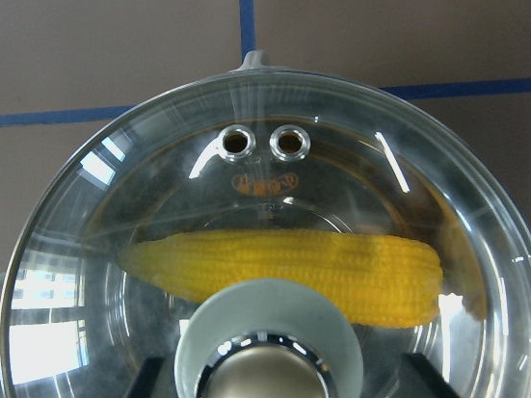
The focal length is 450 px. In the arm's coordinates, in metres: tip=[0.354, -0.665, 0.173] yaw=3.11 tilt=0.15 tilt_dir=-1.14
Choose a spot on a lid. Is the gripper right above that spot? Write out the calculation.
Lid: pixel (275, 155)
Spot straight below the gripper: (281, 370)
Error right in the image: about -0.001 m
Error up in the image: about 0.087 m
Image right, in the arm's axes = (cos(yaw), sin(yaw)) = (cos(3.11), sin(3.11)) = (-1.000, 0.032)
Image up, in the arm's axes = (-sin(yaw), cos(yaw)) = (-0.032, -1.000)
Move = error right * image right + error up * image up = -0.001 * (-1.000, 0.032) + 0.087 * (-0.032, -1.000) = (-0.002, -0.087) m
New position = tip + move = (0.354, -0.665) + (-0.002, -0.087) = (0.352, -0.752) m
Length of the move = sqrt((-0.002)^2 + (-0.087)^2) = 0.087 m
Lined up (within 0.02 m)? 0.087 >= 0.02, so no
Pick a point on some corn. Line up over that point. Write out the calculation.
Corn: pixel (382, 278)
Spot straight below the gripper: (281, 370)
Error right in the image: about 0.052 m
Error up in the image: about 0.023 m
Image right, in the arm's axes = (cos(yaw), sin(yaw)) = (cos(3.11), sin(3.11)) = (-1.000, 0.032)
Image up, in the arm's axes = (-sin(yaw), cos(yaw)) = (-0.032, -1.000)
Move = error right * image right + error up * image up = 0.052 * (-1.000, 0.032) + 0.023 * (-0.032, -1.000) = (-0.053, -0.021) m
New position = tip + move = (0.354, -0.665) + (-0.053, -0.021) = (0.301, -0.686) m
Length of the move = sqrt((-0.053)^2 + (-0.021)^2) = 0.057 m
Lined up to begin with (within 0.02 m)? 0.057 >= 0.02, so no
